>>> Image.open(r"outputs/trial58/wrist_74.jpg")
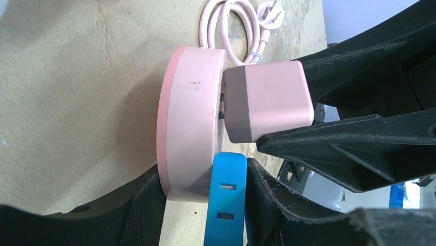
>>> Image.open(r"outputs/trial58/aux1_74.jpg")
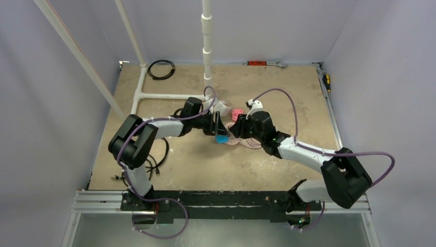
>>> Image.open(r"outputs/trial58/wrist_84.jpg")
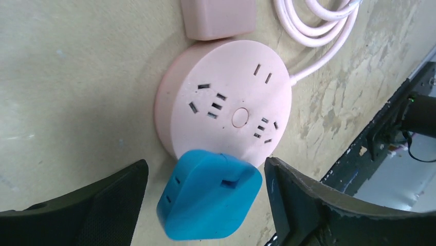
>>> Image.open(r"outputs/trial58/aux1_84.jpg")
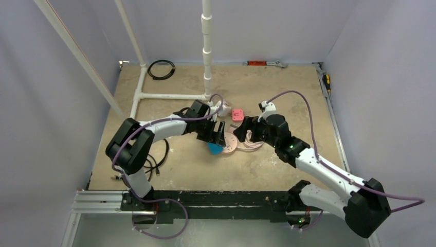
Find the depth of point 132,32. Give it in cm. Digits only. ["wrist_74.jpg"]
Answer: 16.3
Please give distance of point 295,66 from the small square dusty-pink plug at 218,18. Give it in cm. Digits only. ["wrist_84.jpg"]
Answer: 10.8
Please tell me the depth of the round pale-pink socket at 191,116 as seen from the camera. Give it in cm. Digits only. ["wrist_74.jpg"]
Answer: 10.7
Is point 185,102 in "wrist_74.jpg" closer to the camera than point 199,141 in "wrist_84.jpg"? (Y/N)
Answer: Y
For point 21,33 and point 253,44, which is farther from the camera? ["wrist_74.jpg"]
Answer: point 253,44
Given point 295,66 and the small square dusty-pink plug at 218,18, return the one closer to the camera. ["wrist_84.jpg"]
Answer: small square dusty-pink plug at 218,18
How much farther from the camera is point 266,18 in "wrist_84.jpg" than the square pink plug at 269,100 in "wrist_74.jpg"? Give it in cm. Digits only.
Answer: 5.1
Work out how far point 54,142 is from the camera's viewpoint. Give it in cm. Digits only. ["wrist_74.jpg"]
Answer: 13.2
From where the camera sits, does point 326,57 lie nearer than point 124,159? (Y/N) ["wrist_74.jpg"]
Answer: Y
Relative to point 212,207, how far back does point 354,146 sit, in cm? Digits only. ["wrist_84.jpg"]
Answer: 19.5
